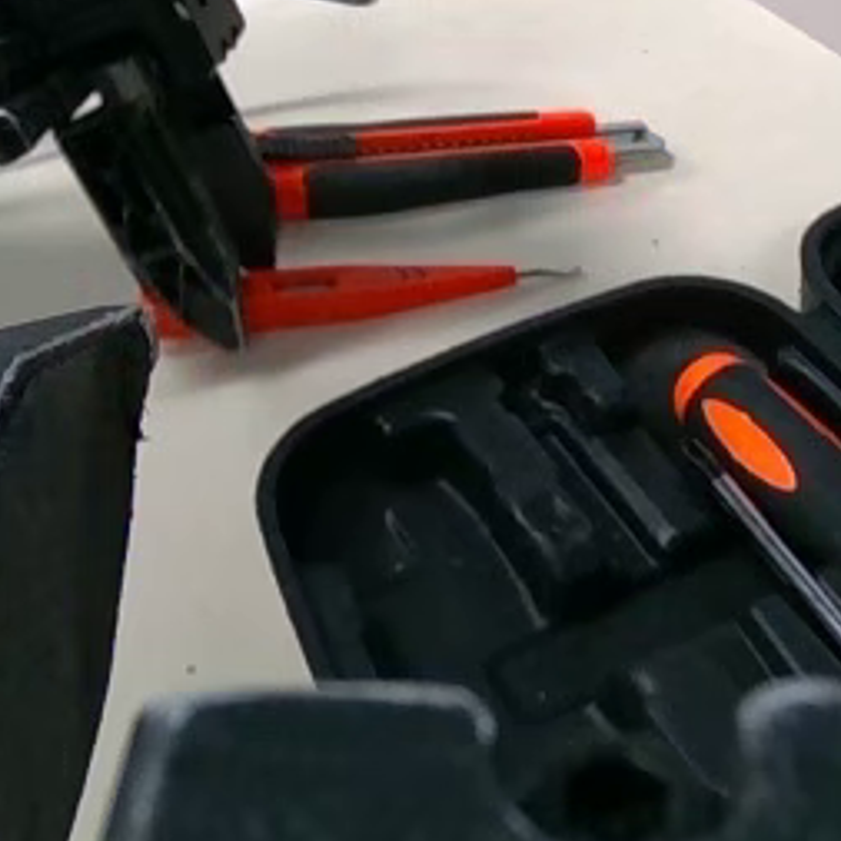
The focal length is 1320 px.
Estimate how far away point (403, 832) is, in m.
0.044
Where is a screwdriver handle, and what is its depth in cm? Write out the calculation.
Position in the image: (706, 393)
Endpoints: (766, 517), (836, 437)
Apparent span = √((836 − 766)² + (517 − 437)²) = 106 px
Physical span ≈ 2.4 cm
Distance = focal length × physical span / apparent span = 1320 × 2.4 / 106 = 29.9 cm
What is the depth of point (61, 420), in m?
0.080
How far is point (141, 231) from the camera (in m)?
0.329
